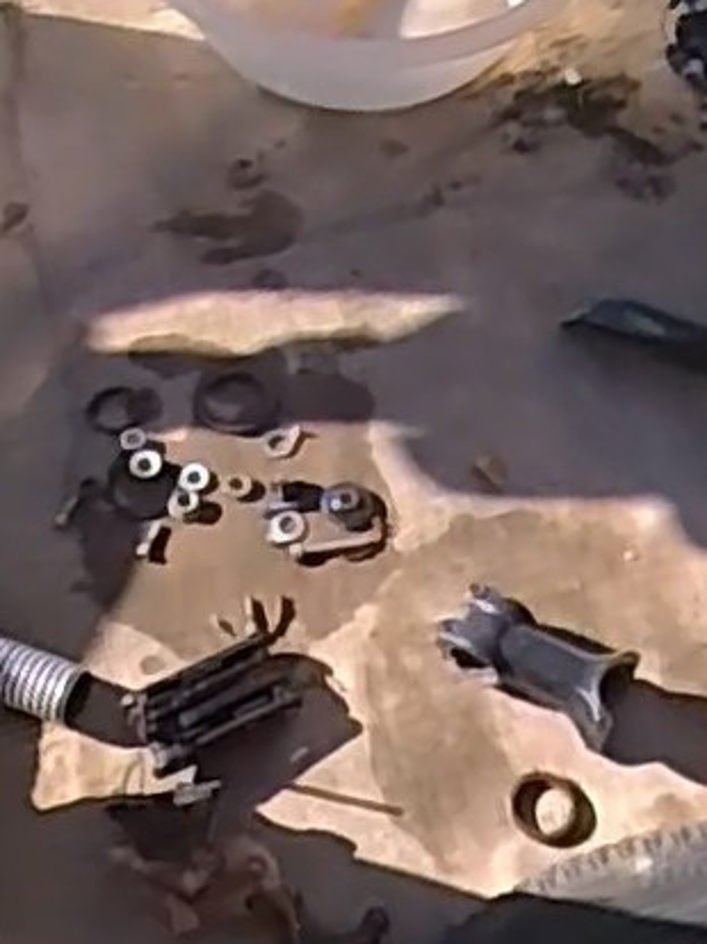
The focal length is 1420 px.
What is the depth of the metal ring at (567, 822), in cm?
73.3
